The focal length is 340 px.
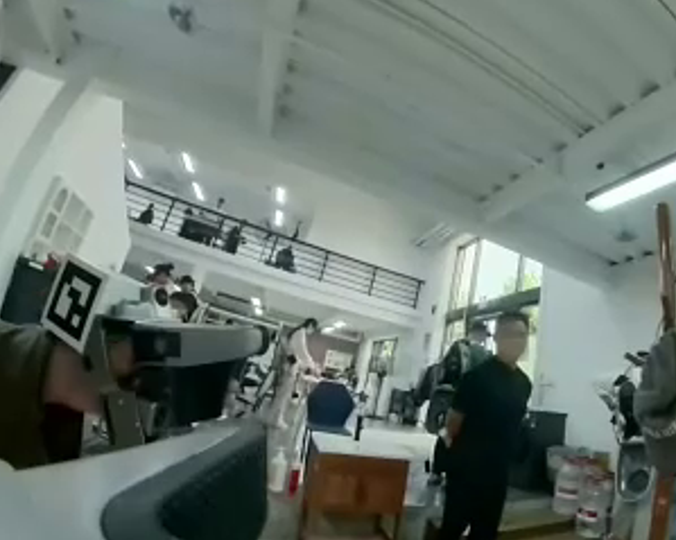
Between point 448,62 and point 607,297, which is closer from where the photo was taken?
point 448,62

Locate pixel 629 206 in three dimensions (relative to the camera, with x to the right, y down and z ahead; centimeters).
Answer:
(238.0, -56.4, 212.4)

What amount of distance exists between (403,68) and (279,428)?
4384mm

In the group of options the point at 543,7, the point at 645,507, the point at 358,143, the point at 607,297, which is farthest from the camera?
the point at 607,297

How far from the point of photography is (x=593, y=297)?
10.911ft

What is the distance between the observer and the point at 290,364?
4628 mm

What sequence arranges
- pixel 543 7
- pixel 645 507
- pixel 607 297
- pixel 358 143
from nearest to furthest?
pixel 543 7 → pixel 645 507 → pixel 358 143 → pixel 607 297

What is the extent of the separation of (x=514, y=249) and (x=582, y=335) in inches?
65.66

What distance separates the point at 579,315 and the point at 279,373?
4.052 meters

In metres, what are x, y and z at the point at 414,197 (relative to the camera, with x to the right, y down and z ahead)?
(0.623, -0.616, 2.821)

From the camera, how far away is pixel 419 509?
2.252m

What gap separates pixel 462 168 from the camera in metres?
2.572

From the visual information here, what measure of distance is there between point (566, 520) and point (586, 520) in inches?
7.54

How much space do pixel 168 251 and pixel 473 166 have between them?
674.9cm

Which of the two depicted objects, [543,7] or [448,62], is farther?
[448,62]

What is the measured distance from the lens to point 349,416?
315.4 centimetres

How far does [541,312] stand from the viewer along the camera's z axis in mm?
4152

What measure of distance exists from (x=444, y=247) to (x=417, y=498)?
5.430m

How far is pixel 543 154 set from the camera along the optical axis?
204.6 cm

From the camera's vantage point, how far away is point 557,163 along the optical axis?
76.65 inches

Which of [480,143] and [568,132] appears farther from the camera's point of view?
[480,143]

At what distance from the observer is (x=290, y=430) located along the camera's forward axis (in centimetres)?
448.9

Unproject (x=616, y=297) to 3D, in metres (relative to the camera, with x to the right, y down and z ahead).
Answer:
(3.091, 0.328, 2.990)
